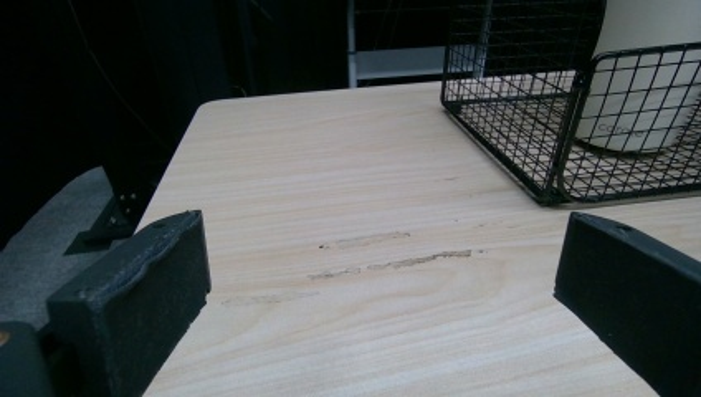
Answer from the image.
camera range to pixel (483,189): 270 mm
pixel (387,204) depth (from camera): 260 mm
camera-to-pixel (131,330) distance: 58 mm
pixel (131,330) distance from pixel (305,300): 135 mm
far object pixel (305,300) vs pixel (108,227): pixel (108,227)
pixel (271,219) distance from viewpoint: 251 mm
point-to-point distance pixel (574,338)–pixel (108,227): 1584 mm
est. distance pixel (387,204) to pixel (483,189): 75 mm
